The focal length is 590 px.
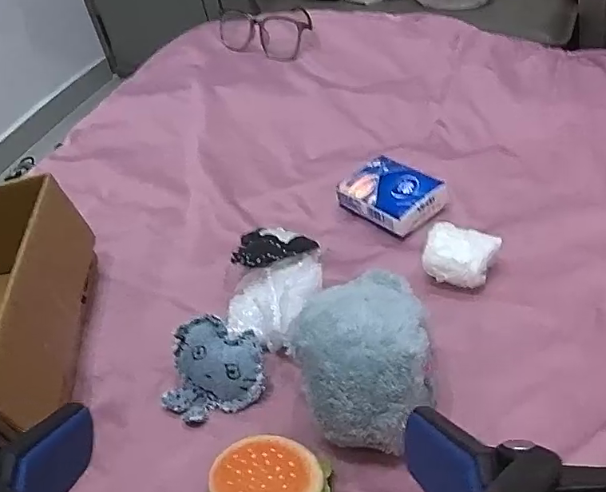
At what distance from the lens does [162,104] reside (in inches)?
24.58

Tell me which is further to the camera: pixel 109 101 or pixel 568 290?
pixel 109 101

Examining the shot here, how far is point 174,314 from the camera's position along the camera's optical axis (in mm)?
419

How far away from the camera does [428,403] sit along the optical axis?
28.9 centimetres

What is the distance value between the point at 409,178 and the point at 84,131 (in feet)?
1.241

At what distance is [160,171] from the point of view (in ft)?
1.798

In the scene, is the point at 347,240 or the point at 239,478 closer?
the point at 239,478

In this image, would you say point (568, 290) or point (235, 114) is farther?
point (235, 114)

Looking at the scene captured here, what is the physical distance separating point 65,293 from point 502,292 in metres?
0.298

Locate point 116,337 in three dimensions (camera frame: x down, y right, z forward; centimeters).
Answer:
(6.6, -13.4, 41.4)

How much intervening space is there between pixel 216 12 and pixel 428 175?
1.186 meters

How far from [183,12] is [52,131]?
1.724 feet

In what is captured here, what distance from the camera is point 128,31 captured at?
165.9 cm

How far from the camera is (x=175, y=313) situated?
418 millimetres

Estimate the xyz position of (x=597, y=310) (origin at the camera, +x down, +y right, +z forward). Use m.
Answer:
(0.039, 0.188, 0.344)

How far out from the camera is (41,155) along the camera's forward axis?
5.092 feet

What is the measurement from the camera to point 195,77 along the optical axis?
2.118 ft

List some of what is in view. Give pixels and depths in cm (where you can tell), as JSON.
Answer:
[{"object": "pink bedspread", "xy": [591, 222], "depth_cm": 39.7}, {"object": "white wad", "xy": [461, 254], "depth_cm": 36.5}, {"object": "blue tissue pack", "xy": [393, 194], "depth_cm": 43.4}, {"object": "clear plastic bag", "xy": [275, 298]}, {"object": "fluffy blue-grey plush", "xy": [363, 374], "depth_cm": 27.3}, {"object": "burger plush", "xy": [269, 486], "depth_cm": 28.1}]
